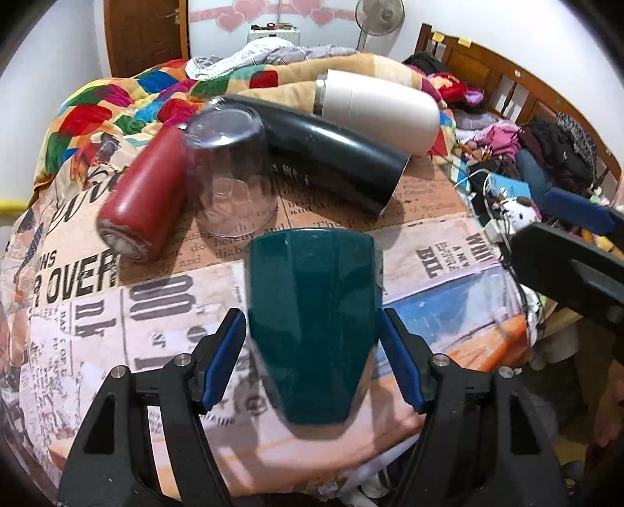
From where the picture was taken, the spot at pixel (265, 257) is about 90 mm away.
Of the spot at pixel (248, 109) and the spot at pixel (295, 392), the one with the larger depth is the spot at pixel (248, 109).
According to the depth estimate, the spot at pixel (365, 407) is 128 mm from the camera.
